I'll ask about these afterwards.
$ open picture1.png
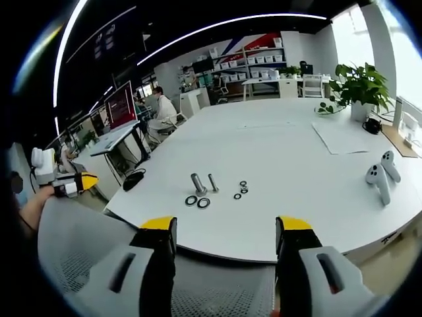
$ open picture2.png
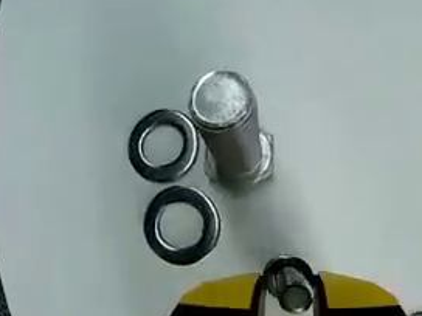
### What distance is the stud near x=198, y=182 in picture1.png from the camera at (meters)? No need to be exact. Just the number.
0.35

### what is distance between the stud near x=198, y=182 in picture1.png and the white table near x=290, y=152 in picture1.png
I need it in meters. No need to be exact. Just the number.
0.32

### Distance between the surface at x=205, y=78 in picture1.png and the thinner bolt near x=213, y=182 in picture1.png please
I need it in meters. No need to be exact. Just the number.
3.93

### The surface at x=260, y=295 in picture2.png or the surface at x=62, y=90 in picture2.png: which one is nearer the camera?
surface at x=260, y=295 in picture2.png

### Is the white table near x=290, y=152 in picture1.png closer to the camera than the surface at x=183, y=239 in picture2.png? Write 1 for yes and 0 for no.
0

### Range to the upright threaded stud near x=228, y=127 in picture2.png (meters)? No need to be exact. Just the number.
0.09

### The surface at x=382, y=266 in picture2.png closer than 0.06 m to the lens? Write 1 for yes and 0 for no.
0

